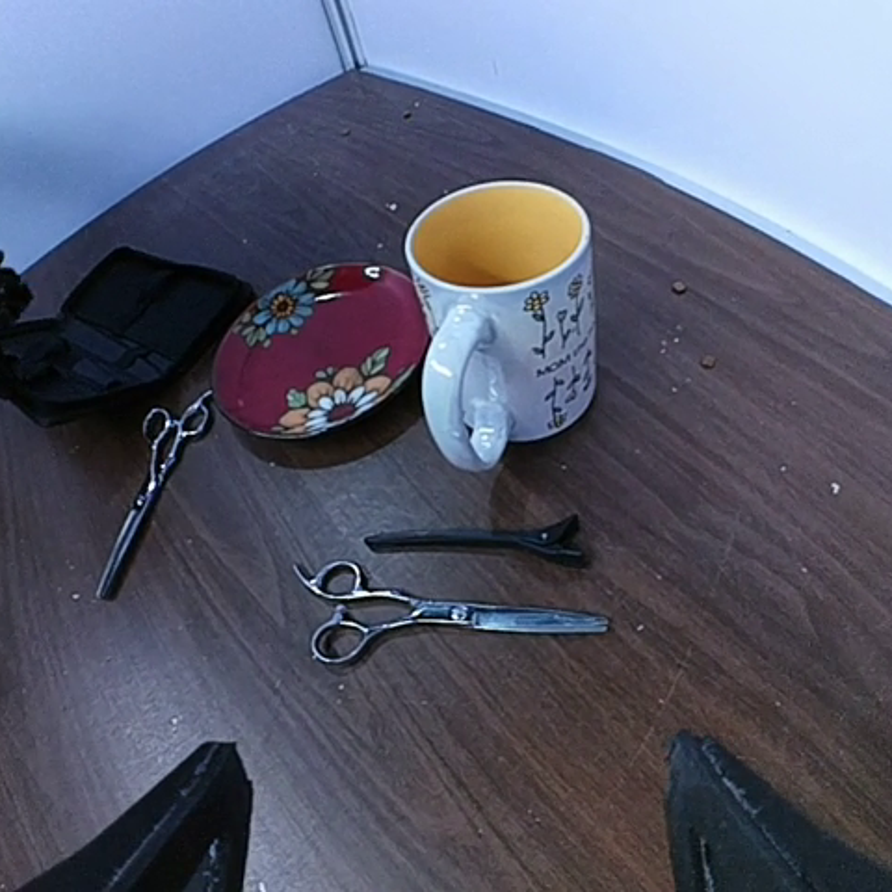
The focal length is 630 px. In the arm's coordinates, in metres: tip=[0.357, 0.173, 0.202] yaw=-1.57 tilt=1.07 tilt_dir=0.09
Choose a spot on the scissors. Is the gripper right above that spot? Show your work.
Scissors: at (437, 614)
Spot straight below the gripper: (526, 826)
Error right in the picture ≈ -0.039 m
Error up in the picture ≈ 0.107 m
Picture right, in the arm's axes = (cos(yaw), sin(yaw)) = (cos(-1.57), sin(-1.57)) = (0.001, -1.000)
Picture up, in the arm's axes = (-sin(yaw), cos(yaw)) = (1.000, 0.001)
Move = error right × picture right + error up × picture up = -0.039 × (0.001, -1.000) + 0.107 × (1.000, 0.001) = (0.107, 0.039) m
Goal = tip + move = (0.357, 0.173) + (0.107, 0.039) = (0.464, 0.212) m
Distance to move = √(0.107² + 0.039²) = 0.114 m
Lined up (within 0.02 m)? 0.114 ≥ 0.02, so no
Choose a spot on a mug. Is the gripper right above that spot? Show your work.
Mug: at (502, 316)
Spot straight below the gripper: (526, 826)
Error right in the picture ≈ 0.010 m, after correcting for the viewing angle (in raw pixels, the point is left of the landing spot)
Error up in the picture ≈ 0.196 m
Picture right, in the arm's axes = (cos(yaw), sin(yaw)) = (cos(-1.57), sin(-1.57)) = (0.001, -1.000)
Picture up, in the arm's axes = (-sin(yaw), cos(yaw)) = (1.000, 0.001)
Move = error right × picture right + error up × picture up = 0.010 × (0.001, -1.000) + 0.196 × (1.000, 0.001) = (0.196, -0.010) m
Goal = tip + move = (0.357, 0.173) + (0.196, -0.010) = (0.553, 0.163) m
Distance to move = √(0.196² + (-0.010)²) = 0.196 m
Lined up (within 0.02 m)? 0.196 ≥ 0.02, so no
